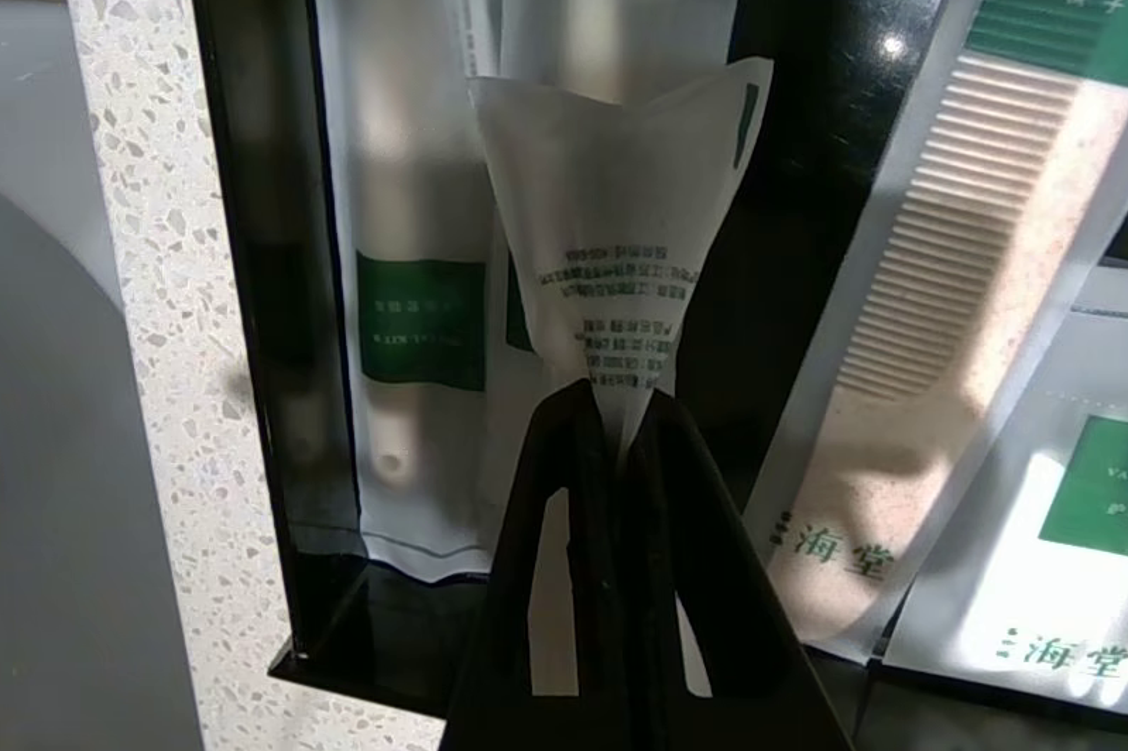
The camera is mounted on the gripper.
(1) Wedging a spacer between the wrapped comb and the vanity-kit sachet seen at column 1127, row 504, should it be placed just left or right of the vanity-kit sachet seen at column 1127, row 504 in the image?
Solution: left
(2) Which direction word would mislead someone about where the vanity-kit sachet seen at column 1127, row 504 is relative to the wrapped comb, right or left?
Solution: left
